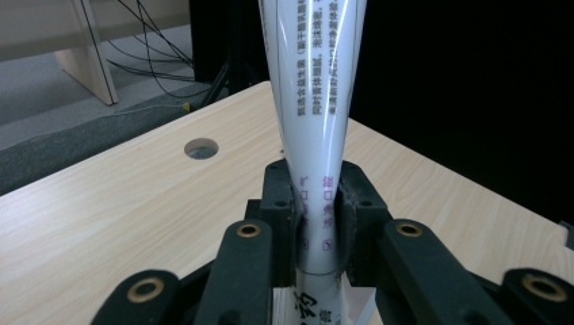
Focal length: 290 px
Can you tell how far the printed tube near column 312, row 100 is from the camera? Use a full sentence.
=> Measured from the camera, the printed tube near column 312, row 100 is 0.081 meters away.
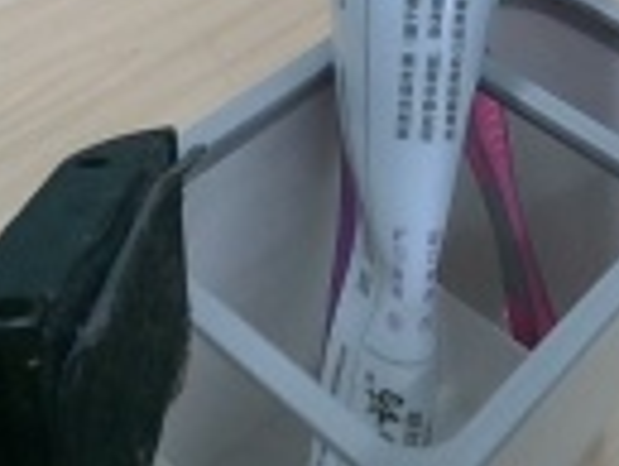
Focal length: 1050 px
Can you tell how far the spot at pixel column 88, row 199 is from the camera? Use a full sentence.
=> Measured from the camera, the spot at pixel column 88, row 199 is 0.085 meters away.
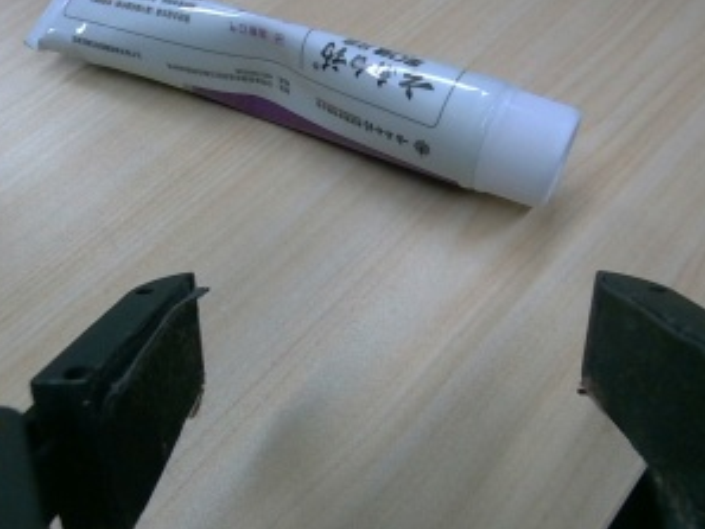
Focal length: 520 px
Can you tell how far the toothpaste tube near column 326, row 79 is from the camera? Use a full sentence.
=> Measured from the camera, the toothpaste tube near column 326, row 79 is 0.142 meters away.
